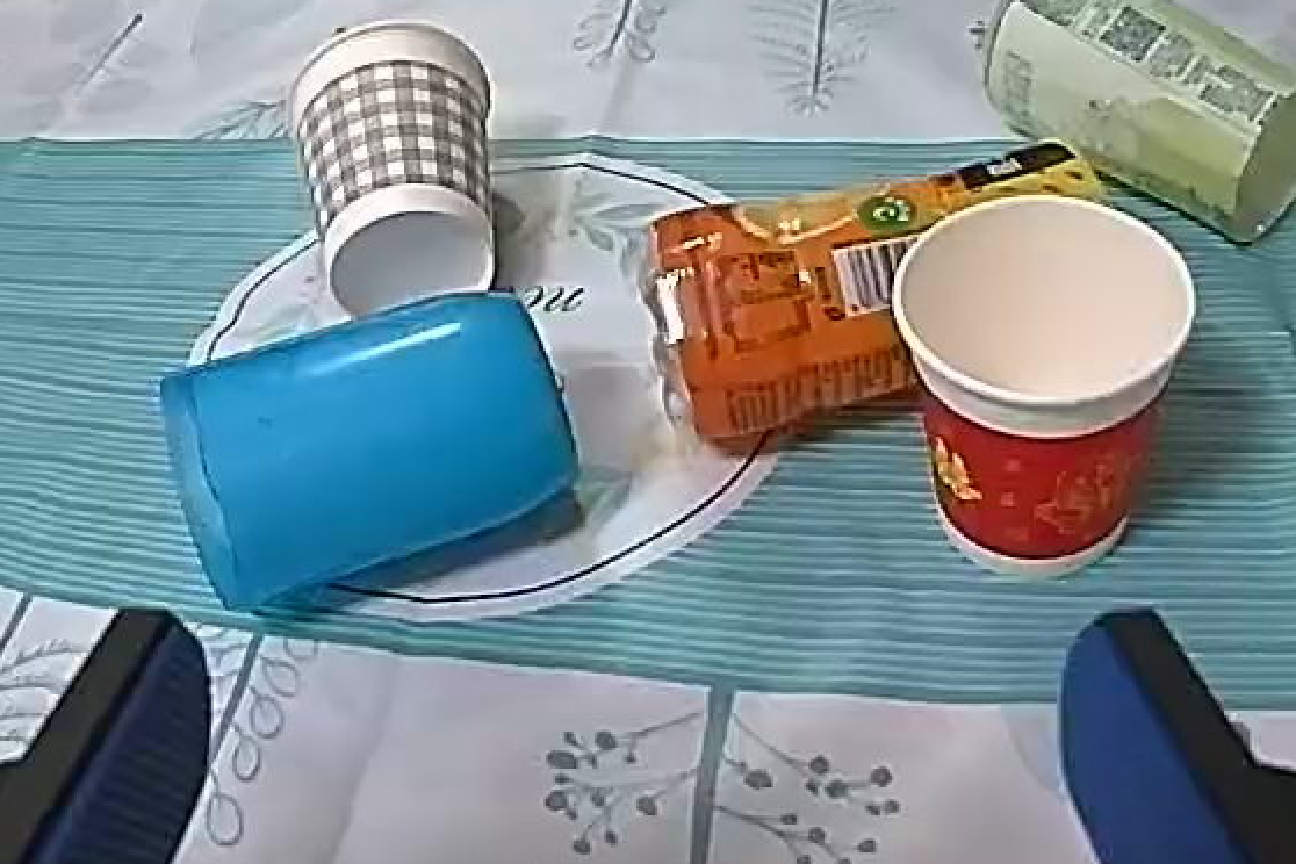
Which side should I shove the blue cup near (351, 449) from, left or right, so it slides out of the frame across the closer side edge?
right
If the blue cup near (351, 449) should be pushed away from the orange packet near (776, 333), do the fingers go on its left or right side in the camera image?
right
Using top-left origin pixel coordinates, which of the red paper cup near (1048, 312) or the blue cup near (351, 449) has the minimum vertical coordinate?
the red paper cup
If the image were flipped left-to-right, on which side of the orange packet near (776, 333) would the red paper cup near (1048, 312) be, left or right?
left
